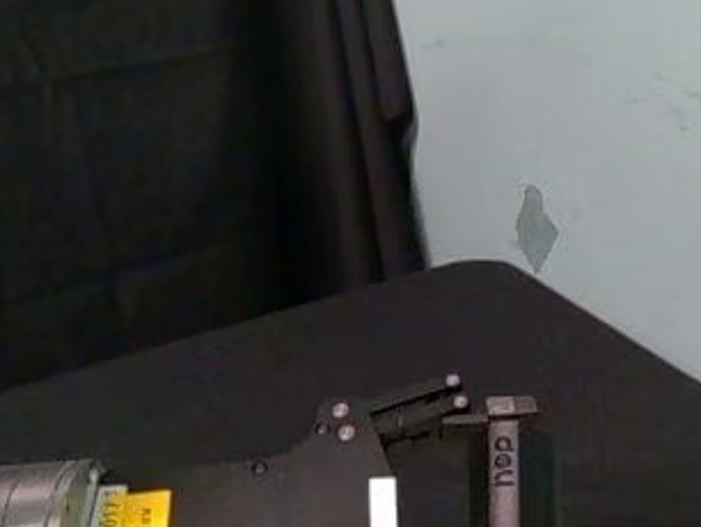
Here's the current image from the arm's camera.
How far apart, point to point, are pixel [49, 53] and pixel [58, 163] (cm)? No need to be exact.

Just about 9 cm.

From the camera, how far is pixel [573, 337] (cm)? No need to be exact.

About 63 cm.

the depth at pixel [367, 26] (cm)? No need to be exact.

It's about 87 cm away.

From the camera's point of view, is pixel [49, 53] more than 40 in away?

no

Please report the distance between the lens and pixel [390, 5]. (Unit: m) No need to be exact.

It's 0.86 m away.

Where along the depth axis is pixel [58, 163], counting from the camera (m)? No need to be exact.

Maybe 0.82 m.

